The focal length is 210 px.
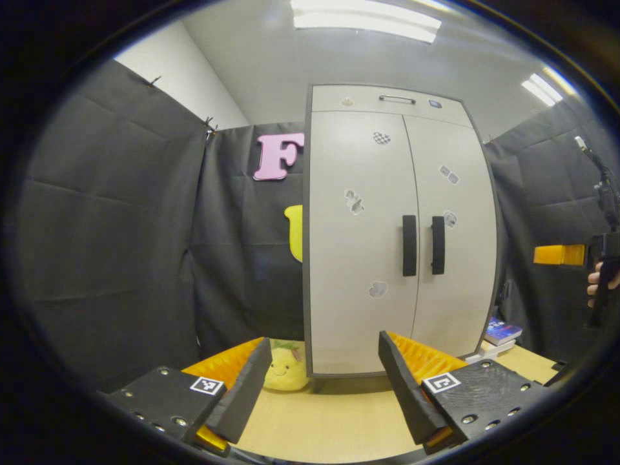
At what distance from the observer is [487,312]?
1.367 ft

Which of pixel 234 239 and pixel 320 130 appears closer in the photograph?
pixel 320 130

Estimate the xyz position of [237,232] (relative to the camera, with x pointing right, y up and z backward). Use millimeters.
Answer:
(-379, -1, -1042)

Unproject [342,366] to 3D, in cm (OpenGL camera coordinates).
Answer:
(8.6, -42.9, -46.4)

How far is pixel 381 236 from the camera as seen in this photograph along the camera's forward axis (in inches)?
18.65

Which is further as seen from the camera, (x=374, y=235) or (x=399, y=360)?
(x=374, y=235)

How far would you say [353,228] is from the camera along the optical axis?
1.577ft

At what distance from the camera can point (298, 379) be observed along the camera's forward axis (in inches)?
20.88

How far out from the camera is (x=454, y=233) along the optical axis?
1.479 feet

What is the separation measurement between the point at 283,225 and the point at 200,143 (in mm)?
829

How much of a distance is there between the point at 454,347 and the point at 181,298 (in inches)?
47.27

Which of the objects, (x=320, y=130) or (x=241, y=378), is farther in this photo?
(x=320, y=130)

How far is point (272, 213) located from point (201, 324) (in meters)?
0.867

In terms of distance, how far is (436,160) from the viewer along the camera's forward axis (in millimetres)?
467

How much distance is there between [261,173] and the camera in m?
1.082

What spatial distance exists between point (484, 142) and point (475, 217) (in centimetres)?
32.5

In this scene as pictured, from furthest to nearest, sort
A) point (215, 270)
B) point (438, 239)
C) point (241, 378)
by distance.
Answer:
point (215, 270), point (438, 239), point (241, 378)

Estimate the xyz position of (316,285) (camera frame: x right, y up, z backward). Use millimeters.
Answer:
(16, -144, -483)

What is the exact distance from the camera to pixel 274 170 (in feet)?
3.539

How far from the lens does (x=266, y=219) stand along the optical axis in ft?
3.401

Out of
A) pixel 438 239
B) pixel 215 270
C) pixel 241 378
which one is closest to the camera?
pixel 241 378

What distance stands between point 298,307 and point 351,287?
0.623 m

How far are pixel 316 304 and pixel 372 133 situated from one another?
534 millimetres
